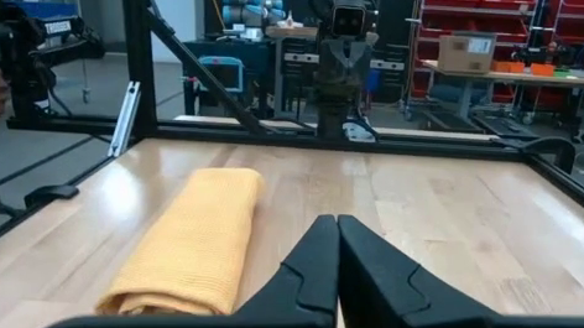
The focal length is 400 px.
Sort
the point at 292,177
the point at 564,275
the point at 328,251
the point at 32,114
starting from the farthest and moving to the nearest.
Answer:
the point at 32,114 → the point at 292,177 → the point at 564,275 → the point at 328,251

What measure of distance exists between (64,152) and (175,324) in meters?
3.197

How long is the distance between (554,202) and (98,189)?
0.654 m

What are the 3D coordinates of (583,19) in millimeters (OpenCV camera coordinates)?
(2637, -1310, 3545)

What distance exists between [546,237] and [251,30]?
2522mm

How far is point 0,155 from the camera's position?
2.837m

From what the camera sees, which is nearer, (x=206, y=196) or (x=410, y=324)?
(x=410, y=324)

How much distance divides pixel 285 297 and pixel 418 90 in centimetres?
394.0

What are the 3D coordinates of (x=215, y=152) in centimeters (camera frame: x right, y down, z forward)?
(-13.6, -2.0, 71.7)

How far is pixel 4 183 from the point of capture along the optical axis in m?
2.475

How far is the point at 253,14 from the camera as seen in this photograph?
2725mm

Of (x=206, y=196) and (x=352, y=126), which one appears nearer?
(x=206, y=196)

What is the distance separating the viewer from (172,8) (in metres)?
4.608

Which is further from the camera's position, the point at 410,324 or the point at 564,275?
the point at 564,275

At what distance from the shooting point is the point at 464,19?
3.678 metres

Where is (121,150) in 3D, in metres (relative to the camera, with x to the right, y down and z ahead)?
(-0.294, -0.023, 0.693)

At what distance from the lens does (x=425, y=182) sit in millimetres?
626

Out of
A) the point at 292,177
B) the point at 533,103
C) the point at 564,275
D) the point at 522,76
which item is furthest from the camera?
the point at 533,103

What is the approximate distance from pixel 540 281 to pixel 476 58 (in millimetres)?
2654

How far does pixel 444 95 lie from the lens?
3.524 metres

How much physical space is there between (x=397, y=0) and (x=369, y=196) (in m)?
3.820

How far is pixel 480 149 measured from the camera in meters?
0.751

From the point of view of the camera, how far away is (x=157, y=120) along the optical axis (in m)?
0.796
